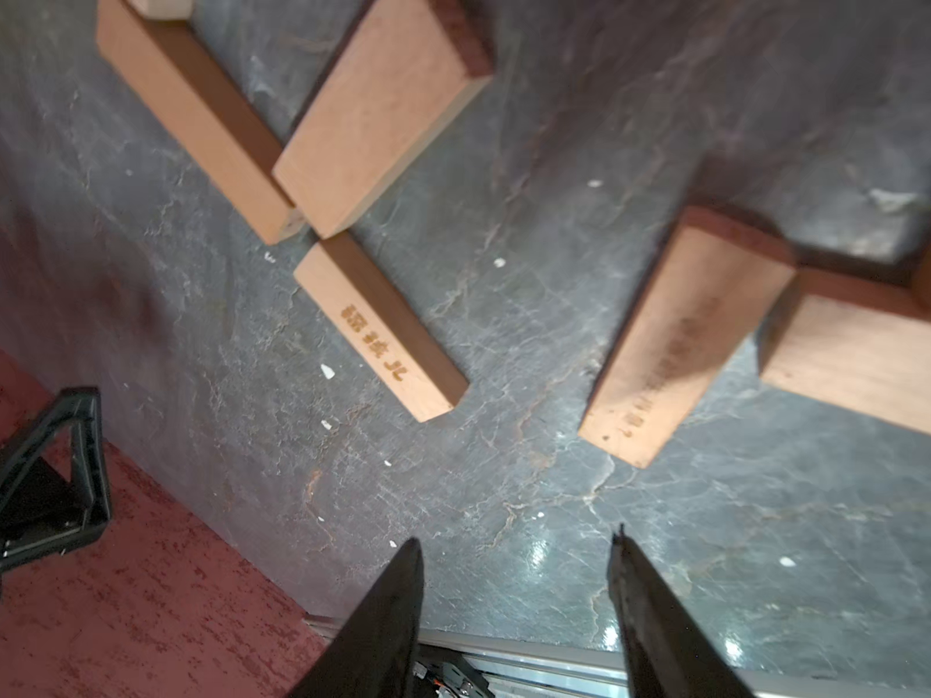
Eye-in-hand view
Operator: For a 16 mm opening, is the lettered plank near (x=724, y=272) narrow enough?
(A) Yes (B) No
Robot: B
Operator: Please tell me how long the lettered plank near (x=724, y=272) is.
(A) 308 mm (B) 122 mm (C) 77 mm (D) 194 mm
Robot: C
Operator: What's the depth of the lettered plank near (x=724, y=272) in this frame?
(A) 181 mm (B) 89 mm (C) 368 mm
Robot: B
